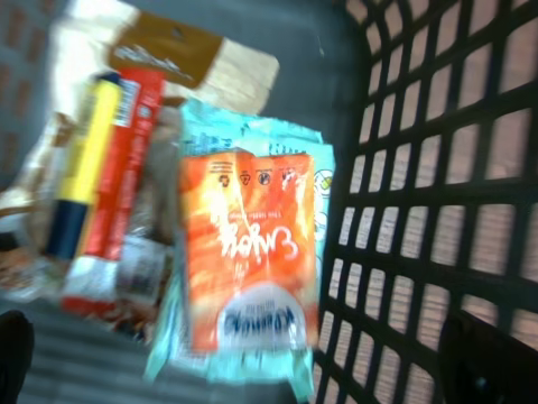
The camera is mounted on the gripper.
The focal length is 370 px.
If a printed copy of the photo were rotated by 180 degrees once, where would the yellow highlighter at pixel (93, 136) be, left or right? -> right
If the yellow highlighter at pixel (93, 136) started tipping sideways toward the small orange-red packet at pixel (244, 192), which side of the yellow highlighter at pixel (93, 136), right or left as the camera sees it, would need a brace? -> right
